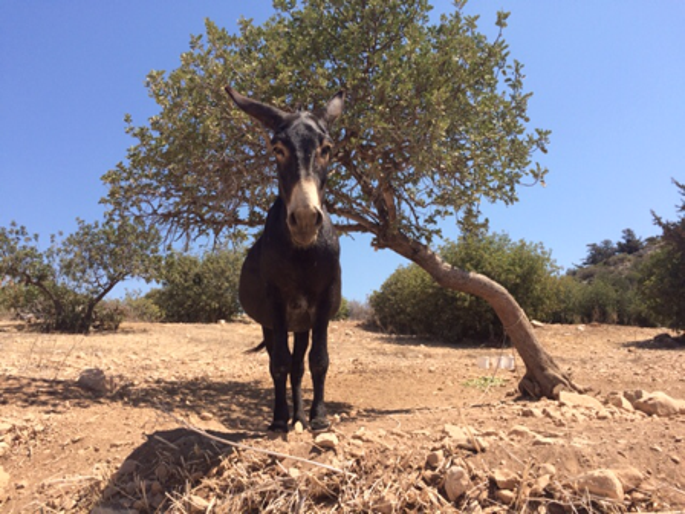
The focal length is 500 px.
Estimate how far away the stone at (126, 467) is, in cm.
358.5
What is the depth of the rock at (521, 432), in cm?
345.7
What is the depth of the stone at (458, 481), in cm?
283.6
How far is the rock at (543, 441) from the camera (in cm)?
316.7
